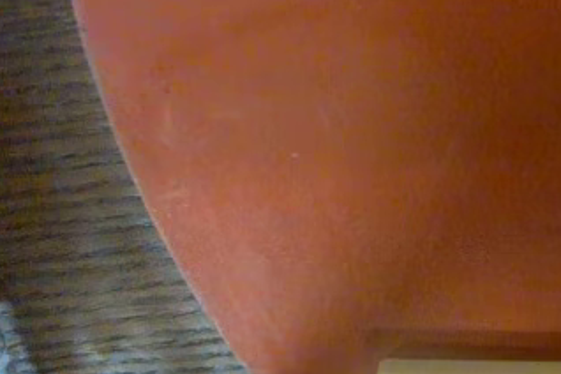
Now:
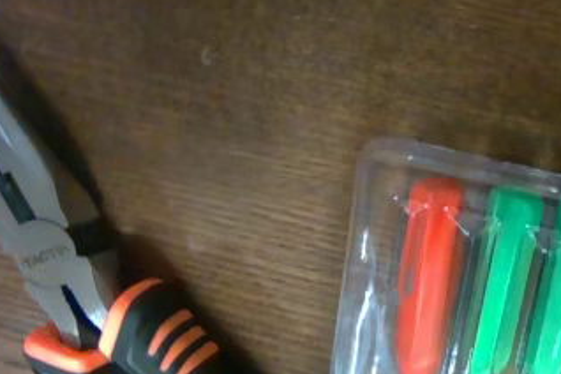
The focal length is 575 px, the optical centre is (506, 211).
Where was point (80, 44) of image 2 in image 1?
out of view
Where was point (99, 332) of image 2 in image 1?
out of view
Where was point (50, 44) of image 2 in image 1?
out of view
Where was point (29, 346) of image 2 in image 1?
out of view
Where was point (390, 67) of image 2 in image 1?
out of view
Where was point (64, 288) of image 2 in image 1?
out of view
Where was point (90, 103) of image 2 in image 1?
out of view
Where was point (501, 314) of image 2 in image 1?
out of view
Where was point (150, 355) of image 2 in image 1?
out of view
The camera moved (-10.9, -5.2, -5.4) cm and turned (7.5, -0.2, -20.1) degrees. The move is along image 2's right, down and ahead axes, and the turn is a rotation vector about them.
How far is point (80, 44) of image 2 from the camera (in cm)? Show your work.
Match in image 1: out of view, so can't triangulate
Depth ≈ 13.6 cm
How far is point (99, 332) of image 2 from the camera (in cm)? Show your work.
Match in image 1: out of view, so can't triangulate
Depth ≈ 13.7 cm
